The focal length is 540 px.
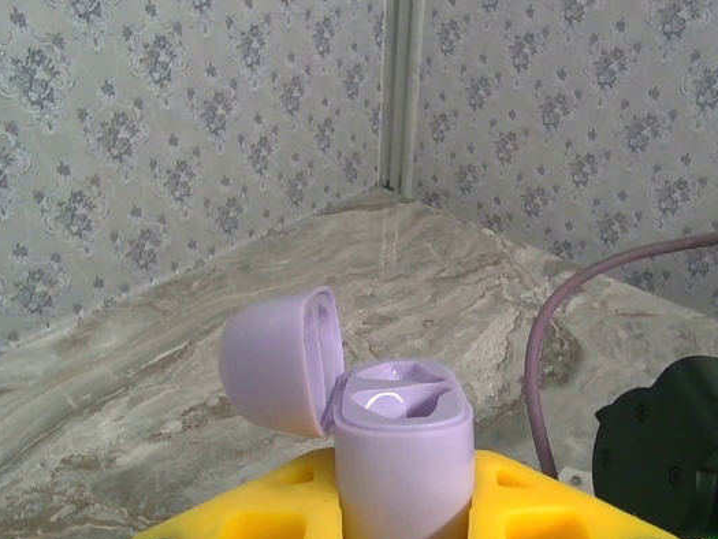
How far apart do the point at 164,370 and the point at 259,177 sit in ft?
0.98

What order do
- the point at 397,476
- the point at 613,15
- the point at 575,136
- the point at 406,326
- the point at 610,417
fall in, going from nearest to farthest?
the point at 397,476, the point at 610,417, the point at 406,326, the point at 613,15, the point at 575,136

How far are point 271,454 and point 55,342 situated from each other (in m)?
0.26

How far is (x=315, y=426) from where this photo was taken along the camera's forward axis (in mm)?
75

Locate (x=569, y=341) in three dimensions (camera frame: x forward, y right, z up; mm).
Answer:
(547, 221, -75)

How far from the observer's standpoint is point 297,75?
0.70m

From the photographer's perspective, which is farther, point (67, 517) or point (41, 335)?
point (41, 335)

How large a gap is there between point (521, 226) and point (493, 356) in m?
0.33

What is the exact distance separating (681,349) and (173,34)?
0.62m

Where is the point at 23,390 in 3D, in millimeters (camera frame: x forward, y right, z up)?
(483, -292, -106)

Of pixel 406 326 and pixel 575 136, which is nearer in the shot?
pixel 406 326

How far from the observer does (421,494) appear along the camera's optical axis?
6.8 centimetres

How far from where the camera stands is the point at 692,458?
157 millimetres

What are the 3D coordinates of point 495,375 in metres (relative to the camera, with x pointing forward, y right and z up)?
(0.502, 0.131, -0.101)

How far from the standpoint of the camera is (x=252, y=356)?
2.93 inches

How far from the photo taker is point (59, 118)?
1.677ft

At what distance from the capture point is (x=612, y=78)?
631 mm

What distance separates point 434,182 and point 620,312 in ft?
1.26

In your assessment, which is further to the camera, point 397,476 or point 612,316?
point 612,316

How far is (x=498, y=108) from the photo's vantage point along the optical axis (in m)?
0.75

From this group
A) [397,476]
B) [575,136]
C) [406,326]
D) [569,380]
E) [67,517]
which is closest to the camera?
[397,476]

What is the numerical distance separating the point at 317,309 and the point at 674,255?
27.56 inches

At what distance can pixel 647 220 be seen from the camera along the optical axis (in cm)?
66.2
